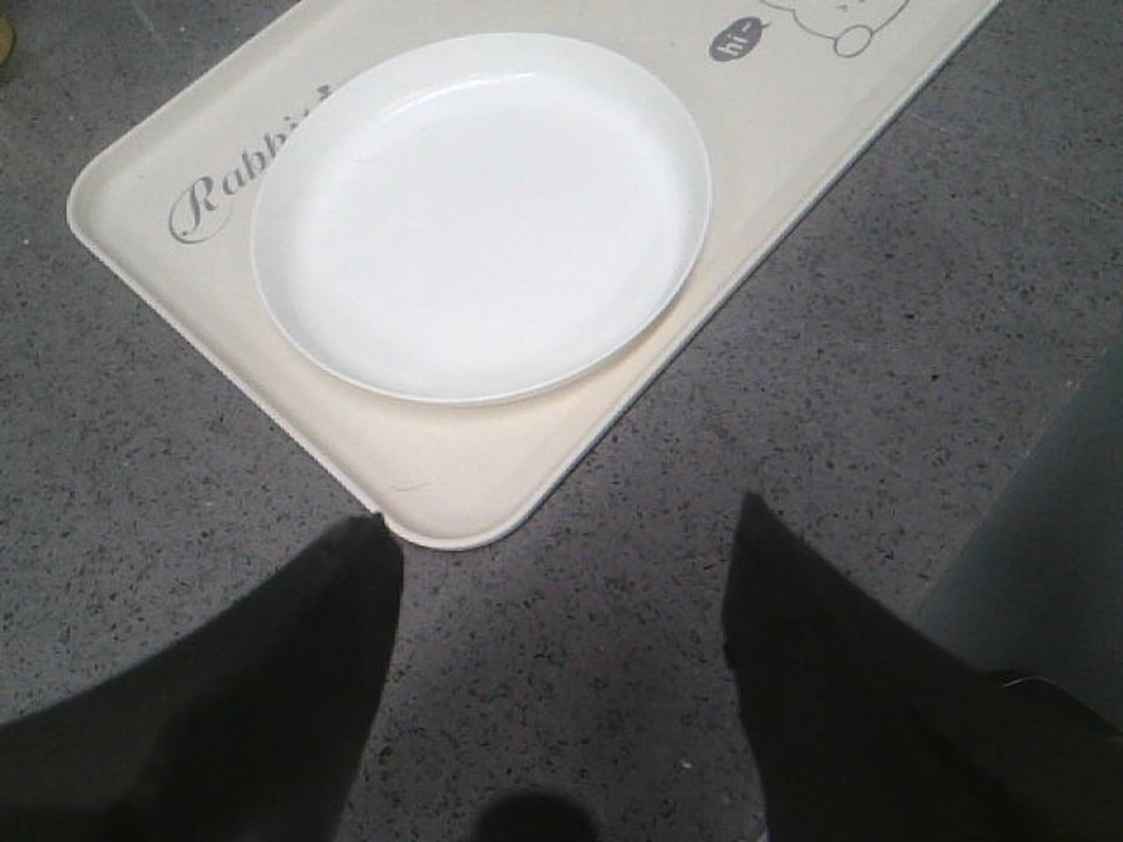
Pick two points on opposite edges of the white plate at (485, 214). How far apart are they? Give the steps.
Physical size ≈ 18.4 cm
Edge pixels: (255, 218), (708, 218)
Size in pixels = 708 - 255 = 453 px
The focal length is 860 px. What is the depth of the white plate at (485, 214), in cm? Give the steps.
Distance = focal length · physical size / size in pixels = 860 · 18.4 / 453 = 34.9 cm
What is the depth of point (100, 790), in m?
0.062
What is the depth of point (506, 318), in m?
0.335
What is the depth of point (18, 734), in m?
0.069
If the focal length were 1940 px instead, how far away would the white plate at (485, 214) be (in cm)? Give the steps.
Distance = focal length · physical size / size in pixels = 1940 · 18.4 / 453 = 78.8 cm
